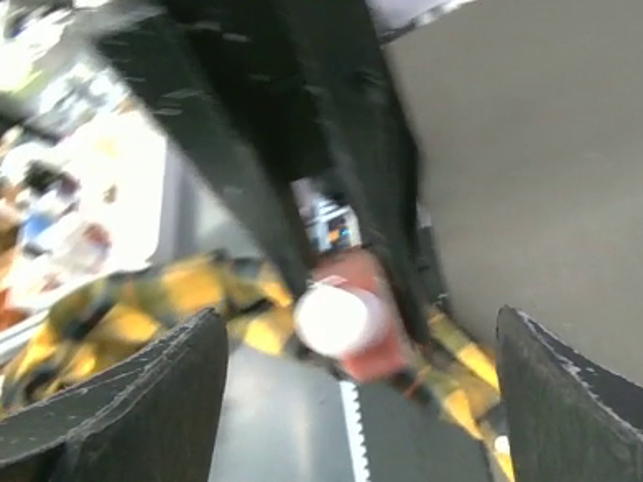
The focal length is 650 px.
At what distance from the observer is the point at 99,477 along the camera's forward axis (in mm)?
81

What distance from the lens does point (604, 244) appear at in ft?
1.90

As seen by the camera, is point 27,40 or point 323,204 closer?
point 323,204

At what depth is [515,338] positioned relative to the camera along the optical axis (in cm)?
12.8

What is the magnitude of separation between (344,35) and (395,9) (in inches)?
30.01

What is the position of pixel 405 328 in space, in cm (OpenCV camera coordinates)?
(2.6, 2.7, 19.6)

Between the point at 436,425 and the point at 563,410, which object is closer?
the point at 563,410

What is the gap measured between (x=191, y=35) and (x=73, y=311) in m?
0.61

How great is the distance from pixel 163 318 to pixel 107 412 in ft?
2.21

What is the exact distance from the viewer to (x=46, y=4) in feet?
2.78

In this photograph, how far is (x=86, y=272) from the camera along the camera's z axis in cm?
88.8

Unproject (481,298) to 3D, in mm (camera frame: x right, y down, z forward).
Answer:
(157, 57, 624)

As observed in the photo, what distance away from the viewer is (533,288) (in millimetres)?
599

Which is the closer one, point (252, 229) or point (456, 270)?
point (252, 229)

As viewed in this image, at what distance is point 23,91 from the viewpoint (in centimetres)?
100.0

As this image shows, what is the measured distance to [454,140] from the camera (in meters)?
0.72

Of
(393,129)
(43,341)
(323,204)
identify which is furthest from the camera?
(323,204)

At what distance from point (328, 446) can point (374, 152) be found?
1.707ft

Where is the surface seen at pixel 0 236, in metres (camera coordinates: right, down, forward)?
(-1.131, -0.018, 2.378)

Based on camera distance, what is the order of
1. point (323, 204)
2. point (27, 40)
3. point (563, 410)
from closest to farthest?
point (563, 410) → point (323, 204) → point (27, 40)

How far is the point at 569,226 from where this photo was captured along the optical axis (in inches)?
23.78

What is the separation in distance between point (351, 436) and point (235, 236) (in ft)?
1.03

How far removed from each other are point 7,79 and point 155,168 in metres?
0.27
